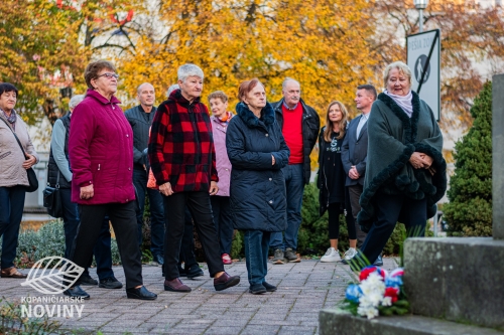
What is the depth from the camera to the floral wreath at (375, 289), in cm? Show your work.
Opposite edges: (343, 303), (409, 303)
True size across the line of sight ~ 36.7 cm
Size in the image = 409 - 343 = 66 px
Focal length ~ 850 px
Depth = focal length * true size / size in the image = 850 * 36.7 / 66 = 472.7 cm
